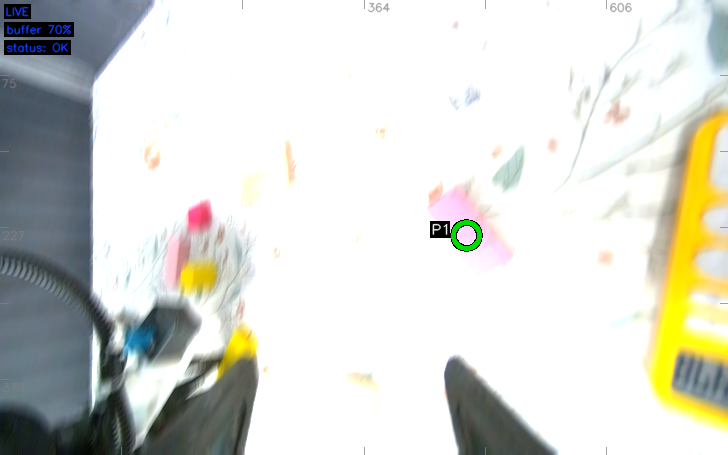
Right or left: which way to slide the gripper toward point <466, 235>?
Right.
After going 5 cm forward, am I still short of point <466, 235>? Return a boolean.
True
